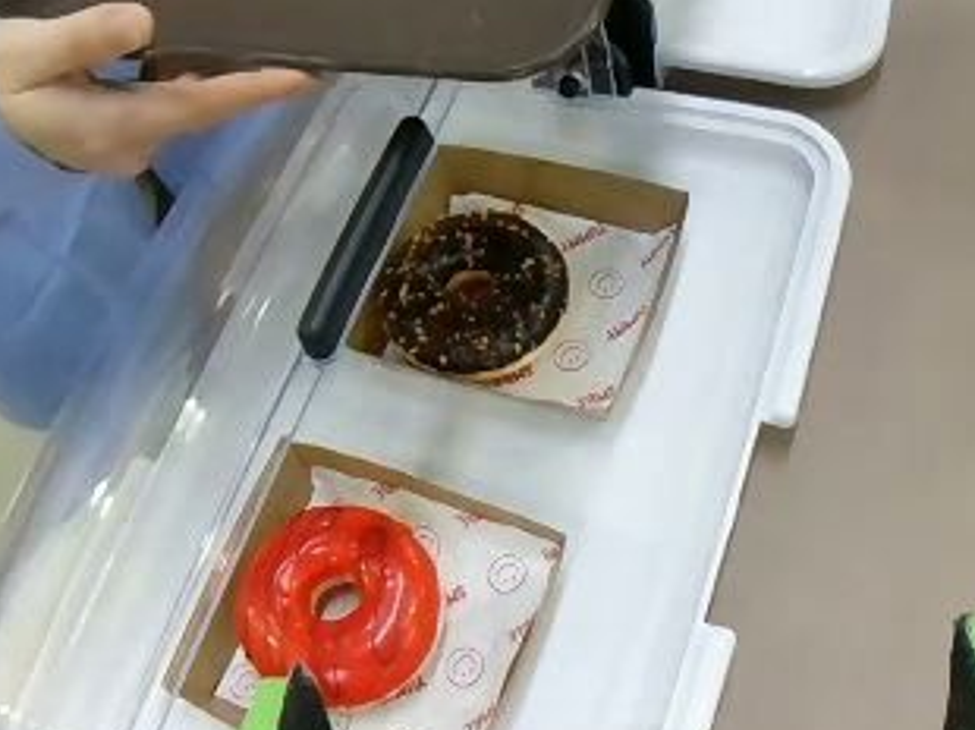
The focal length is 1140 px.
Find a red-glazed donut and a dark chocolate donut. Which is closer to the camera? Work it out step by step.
Red-glazed donut: at (366, 652), depth ≈ 46.0 cm
Dark chocolate donut: at (470, 297), depth ≈ 55.5 cm
Compare the depths: 46.0 < 55.5
Closer to the camera: red-glazed donut
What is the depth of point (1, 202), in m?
0.418
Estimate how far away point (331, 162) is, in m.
0.623
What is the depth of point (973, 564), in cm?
48.3
